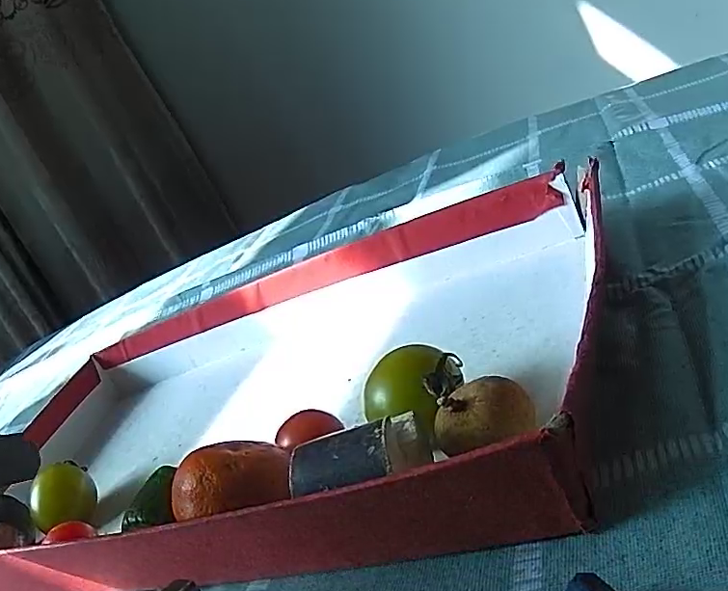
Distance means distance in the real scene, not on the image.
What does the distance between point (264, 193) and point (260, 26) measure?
0.34 m

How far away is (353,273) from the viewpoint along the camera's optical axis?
1.205ft

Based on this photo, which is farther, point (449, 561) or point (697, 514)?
point (449, 561)

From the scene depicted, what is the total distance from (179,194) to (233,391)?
1131mm

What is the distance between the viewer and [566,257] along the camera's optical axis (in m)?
0.31

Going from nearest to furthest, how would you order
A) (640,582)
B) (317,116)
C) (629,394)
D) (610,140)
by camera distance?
(640,582) → (629,394) → (610,140) → (317,116)

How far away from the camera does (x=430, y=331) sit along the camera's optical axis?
0.31 m

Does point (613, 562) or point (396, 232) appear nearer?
point (613, 562)

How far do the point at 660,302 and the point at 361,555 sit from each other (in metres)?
0.14

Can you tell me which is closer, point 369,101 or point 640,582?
point 640,582

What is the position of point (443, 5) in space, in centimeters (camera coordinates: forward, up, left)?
(106.8, 45.9, -11.9)

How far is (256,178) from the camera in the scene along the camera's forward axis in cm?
139.3

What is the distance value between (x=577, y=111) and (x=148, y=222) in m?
0.95

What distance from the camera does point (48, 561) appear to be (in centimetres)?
24.1

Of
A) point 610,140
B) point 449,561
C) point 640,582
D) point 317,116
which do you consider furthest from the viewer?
point 317,116

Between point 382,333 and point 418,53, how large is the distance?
0.90m

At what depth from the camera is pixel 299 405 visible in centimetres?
31.0

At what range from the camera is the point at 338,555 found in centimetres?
19.6

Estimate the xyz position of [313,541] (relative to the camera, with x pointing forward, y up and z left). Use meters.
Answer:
(0.194, -0.068, 0.014)

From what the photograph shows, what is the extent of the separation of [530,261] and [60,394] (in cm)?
28.3

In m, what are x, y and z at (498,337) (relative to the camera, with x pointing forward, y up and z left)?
(0.281, -0.016, -0.053)

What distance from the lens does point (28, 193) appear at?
109.2cm

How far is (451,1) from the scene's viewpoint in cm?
105.9
